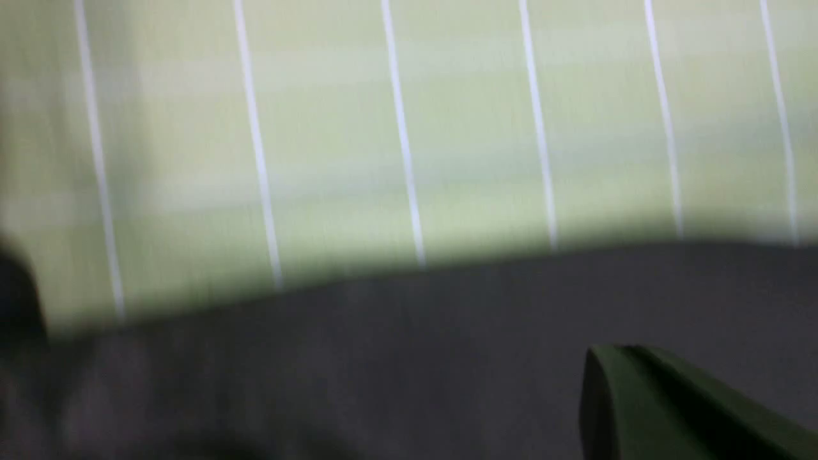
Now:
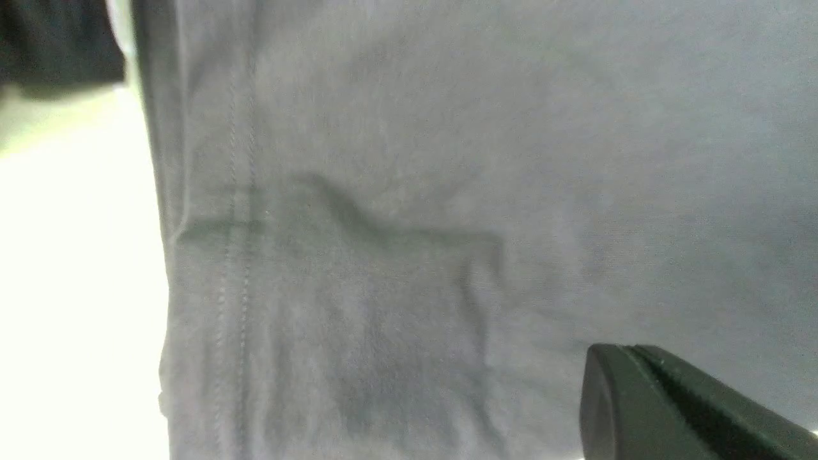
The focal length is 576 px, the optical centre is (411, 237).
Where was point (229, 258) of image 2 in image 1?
out of view
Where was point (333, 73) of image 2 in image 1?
out of view
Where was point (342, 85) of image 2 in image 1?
out of view
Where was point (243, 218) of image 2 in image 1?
out of view
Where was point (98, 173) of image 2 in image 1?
out of view
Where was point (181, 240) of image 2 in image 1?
out of view
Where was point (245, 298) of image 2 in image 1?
out of view
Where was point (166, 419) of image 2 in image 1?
out of view
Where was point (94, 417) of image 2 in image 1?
out of view
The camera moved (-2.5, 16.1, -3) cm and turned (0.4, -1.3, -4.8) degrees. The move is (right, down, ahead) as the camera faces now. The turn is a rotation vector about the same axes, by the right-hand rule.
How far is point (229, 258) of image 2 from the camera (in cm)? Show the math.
Match in image 1: out of view, so can't triangulate
Estimated depth ≈ 20.6 cm
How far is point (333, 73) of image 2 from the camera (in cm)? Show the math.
Match in image 1: out of view, so can't triangulate
Estimated depth ≈ 20.6 cm
